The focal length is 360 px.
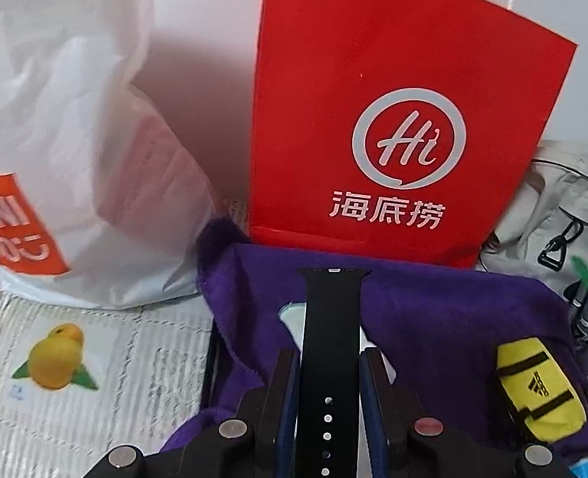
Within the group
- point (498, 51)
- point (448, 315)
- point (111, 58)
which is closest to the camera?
point (111, 58)

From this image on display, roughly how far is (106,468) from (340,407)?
69 mm

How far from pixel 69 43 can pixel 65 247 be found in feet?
0.413

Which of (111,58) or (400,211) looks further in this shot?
(400,211)

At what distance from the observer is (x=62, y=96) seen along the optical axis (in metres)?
0.145

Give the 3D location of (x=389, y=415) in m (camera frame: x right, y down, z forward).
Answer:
(0.022, 0.041, 0.076)

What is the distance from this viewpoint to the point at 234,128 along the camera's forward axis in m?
0.361

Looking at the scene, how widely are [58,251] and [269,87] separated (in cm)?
17.6

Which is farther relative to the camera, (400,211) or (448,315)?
(448,315)

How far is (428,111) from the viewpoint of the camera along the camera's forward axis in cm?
22.8

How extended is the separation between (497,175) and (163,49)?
323mm

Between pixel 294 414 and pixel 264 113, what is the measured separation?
0.662 ft

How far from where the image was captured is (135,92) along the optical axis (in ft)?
0.673

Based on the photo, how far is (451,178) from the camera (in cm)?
26.5

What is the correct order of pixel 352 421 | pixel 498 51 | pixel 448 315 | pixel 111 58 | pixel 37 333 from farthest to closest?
pixel 448 315 > pixel 37 333 > pixel 498 51 > pixel 111 58 > pixel 352 421

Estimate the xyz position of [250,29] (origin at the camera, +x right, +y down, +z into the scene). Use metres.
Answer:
(-0.043, -0.192, 0.292)

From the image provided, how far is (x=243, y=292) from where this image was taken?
299 millimetres

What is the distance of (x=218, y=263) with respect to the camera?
0.301 meters

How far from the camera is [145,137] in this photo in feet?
0.697

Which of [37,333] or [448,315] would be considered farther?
[448,315]

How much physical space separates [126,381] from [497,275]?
0.360m

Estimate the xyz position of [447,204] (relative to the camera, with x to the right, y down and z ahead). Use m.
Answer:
(0.126, -0.031, 0.282)

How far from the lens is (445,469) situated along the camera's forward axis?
0.056 meters
